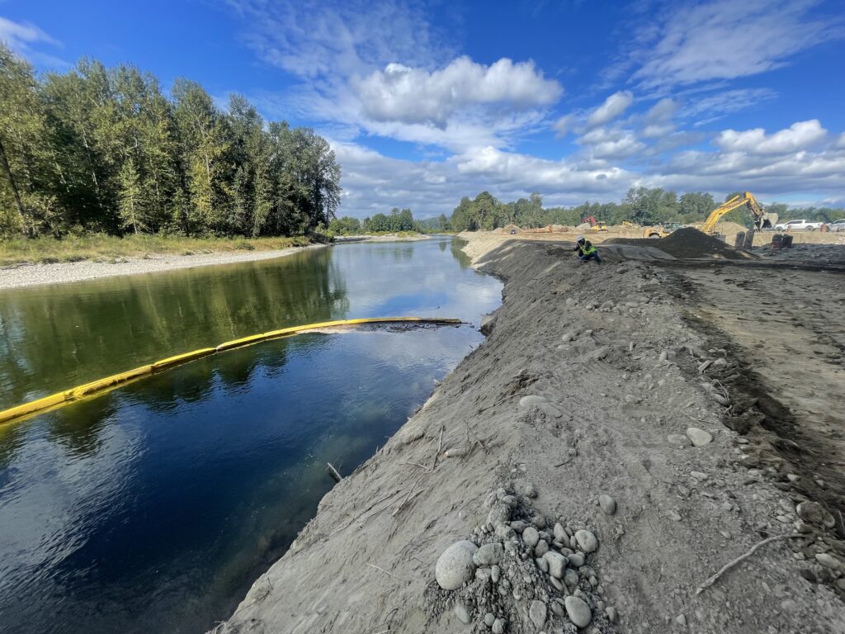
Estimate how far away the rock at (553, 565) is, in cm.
247.9
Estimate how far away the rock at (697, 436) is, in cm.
397.7
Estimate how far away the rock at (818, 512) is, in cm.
281.6
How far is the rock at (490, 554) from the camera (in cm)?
255.3
